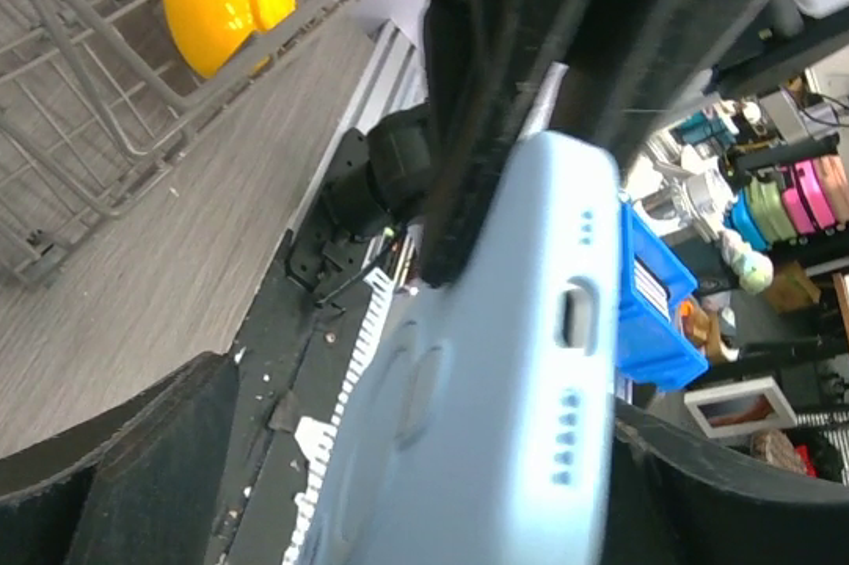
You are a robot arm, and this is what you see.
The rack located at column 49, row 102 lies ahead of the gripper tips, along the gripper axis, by 29 cm.
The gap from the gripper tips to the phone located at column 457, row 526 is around 8 cm.
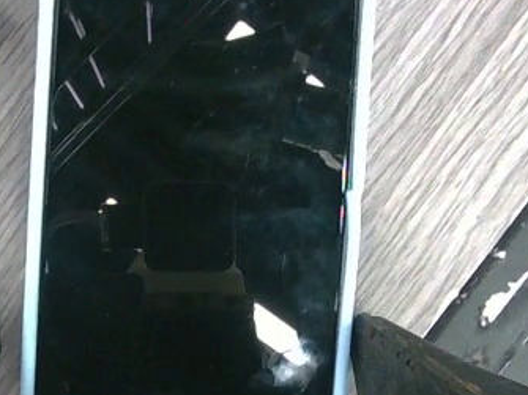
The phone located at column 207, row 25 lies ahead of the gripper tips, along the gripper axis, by 5 cm.
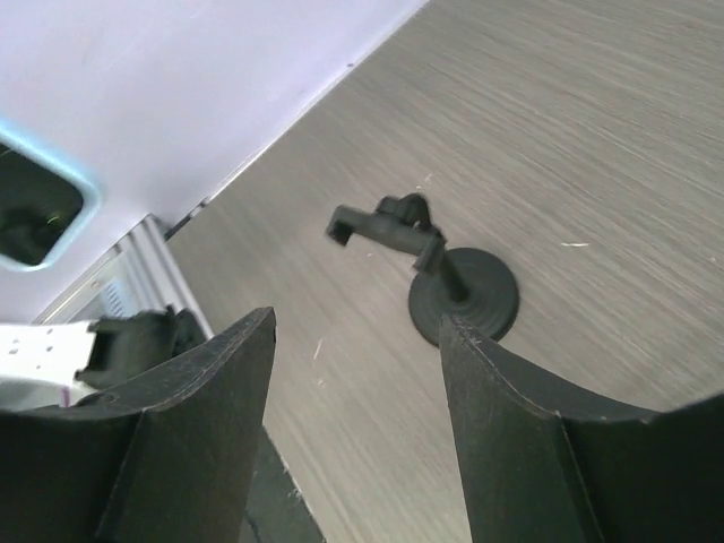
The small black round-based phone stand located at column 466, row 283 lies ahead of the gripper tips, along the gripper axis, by 20 cm.
